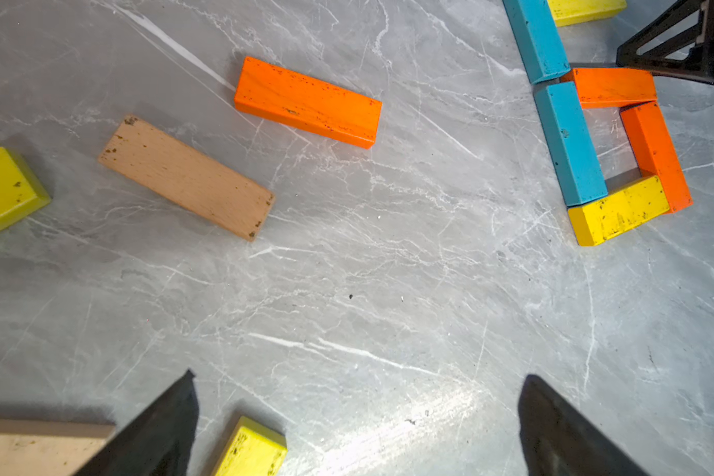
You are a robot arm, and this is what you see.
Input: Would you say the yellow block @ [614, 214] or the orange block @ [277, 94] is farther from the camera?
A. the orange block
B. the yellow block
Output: B.
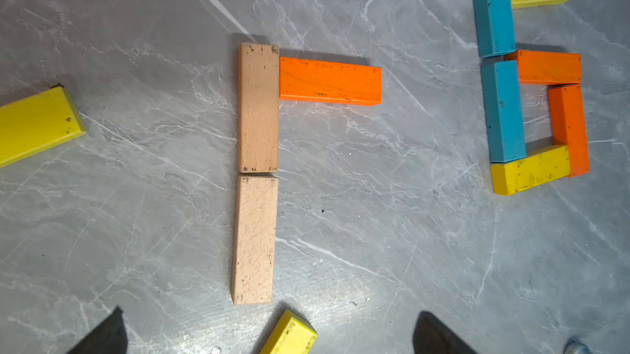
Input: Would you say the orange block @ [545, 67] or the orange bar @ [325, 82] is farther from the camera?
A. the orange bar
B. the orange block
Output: B.
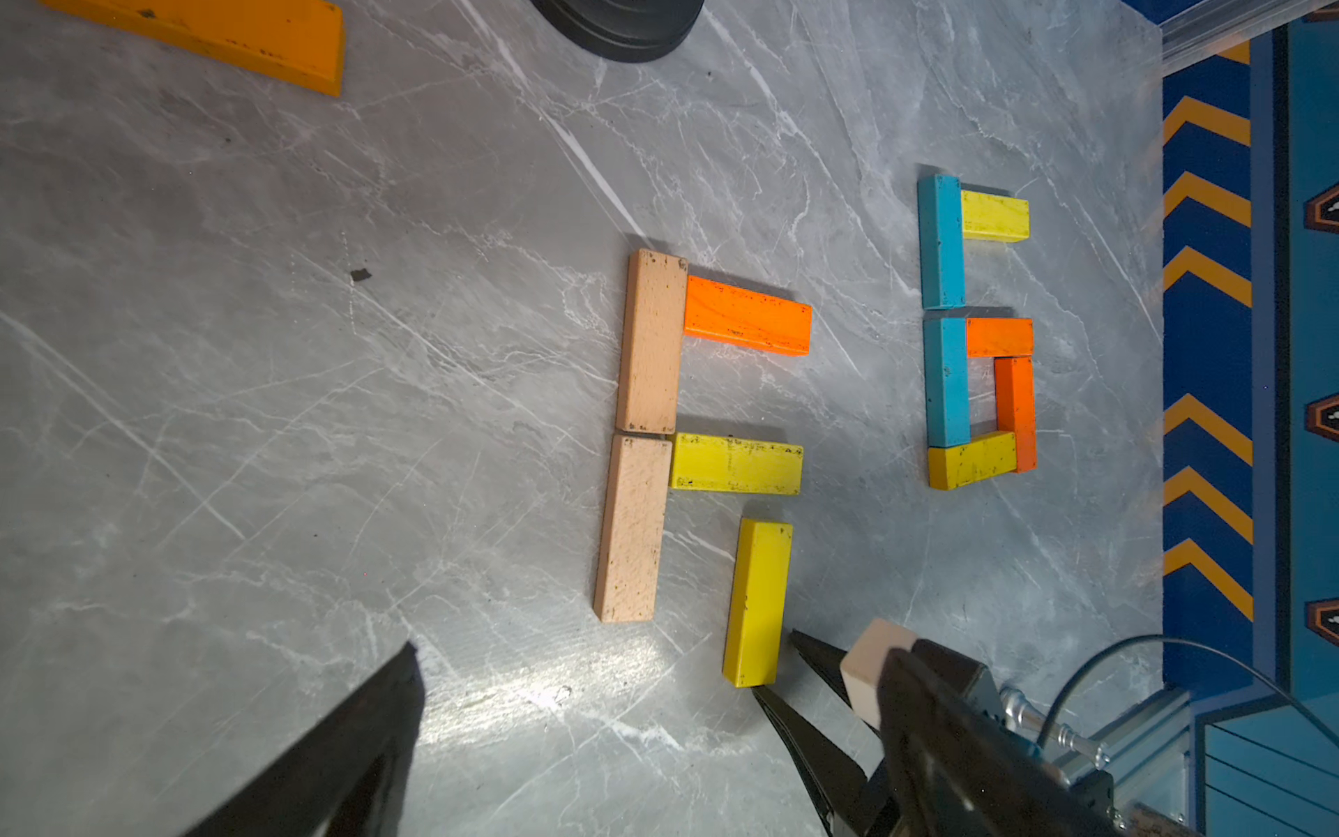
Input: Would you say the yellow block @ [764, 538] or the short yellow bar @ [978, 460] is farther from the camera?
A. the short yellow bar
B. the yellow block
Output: A.
